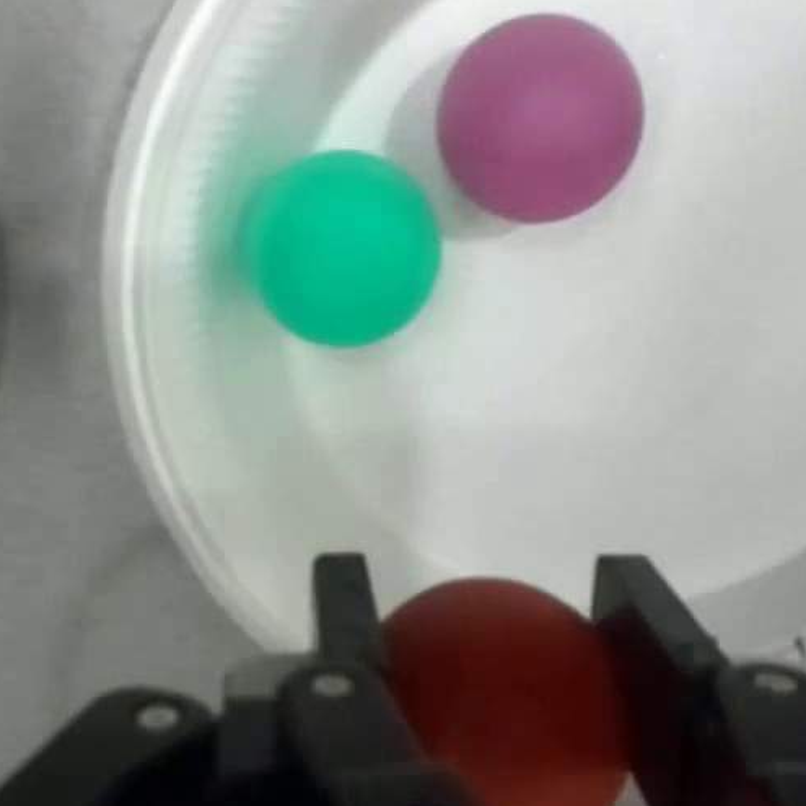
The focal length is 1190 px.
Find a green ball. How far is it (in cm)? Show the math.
Location: (341, 225)
Edges: (295, 165), (394, 331)
Size in the image = √((394 - 295)² + (331 - 165)²) = 193 px
Real size ≈ 4.0 cm
Distance = focal length × real size / size in the image = 1190 × 4.0 / 193 = 24.7 cm
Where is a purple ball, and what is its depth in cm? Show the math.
Location: (544, 87)
Edges: (541, 15), (541, 222)
Size in the image = 222 - 15 = 207 px
Real size ≈ 3.8 cm
Distance = focal length × real size / size in the image = 1190 × 3.8 / 207 = 21.8 cm
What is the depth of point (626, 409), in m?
0.28
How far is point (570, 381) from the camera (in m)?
0.28
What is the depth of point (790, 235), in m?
0.27
